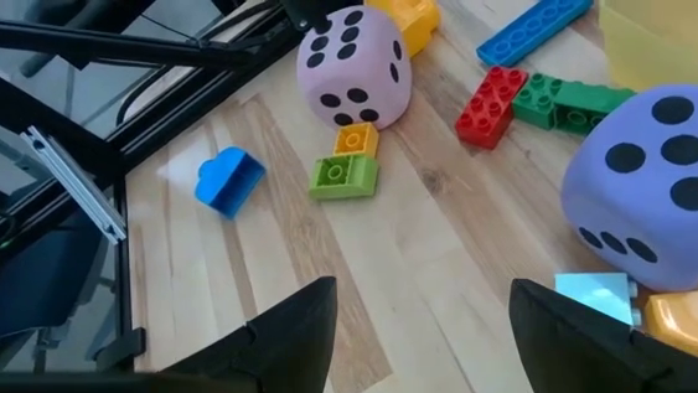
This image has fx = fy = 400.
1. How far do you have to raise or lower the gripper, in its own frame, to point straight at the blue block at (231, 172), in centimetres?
3 centimetres down
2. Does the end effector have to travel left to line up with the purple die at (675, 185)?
no
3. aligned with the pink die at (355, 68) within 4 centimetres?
no
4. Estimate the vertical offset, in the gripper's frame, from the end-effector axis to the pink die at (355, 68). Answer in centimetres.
6 centimetres up
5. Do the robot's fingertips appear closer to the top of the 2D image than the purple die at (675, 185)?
no
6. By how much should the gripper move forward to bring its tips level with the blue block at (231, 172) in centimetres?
about 29 centimetres
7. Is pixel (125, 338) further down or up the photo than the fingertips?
down
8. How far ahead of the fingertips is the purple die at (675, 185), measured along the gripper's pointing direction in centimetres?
about 8 centimetres
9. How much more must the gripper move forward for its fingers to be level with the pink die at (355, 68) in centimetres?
about 24 centimetres
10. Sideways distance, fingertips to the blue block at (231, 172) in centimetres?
16 centimetres left
